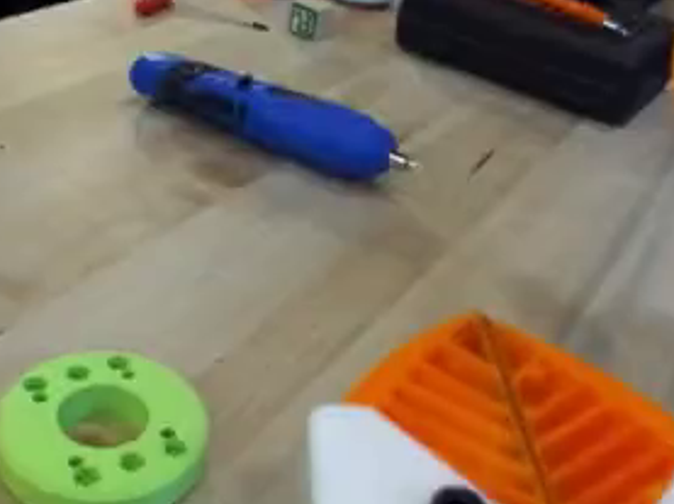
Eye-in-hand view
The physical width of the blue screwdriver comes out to 5 centimetres.
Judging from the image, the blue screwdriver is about 22 centimetres long.
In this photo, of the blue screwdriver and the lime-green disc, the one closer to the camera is the lime-green disc.
